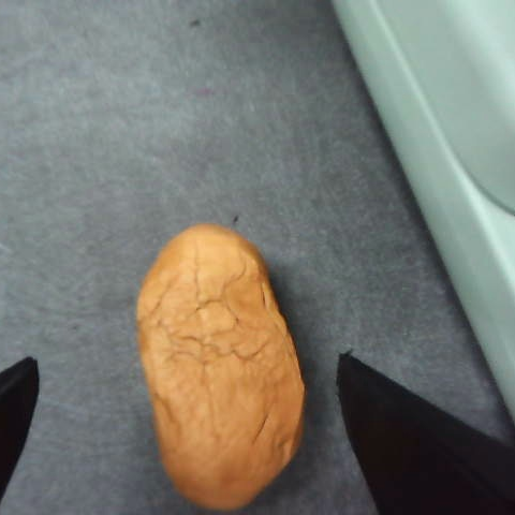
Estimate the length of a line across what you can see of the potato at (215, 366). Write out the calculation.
True size ≈ 4.7 cm
Edges: (146, 381), (295, 349)
Size in pixels = √((295 - 146)² + (381 - 349)²) = 152 px
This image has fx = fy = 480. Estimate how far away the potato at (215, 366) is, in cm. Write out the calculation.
Depth = focal length · true size / size in pixels = 480 · 4.7 / 152 = 14.8 cm
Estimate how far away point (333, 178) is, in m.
0.22
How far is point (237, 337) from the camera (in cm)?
14.9
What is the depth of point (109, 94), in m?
0.23
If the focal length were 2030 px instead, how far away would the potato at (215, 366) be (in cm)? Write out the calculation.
Depth = focal length · true size / size in pixels = 2030 · 4.7 / 152 = 62.8 cm
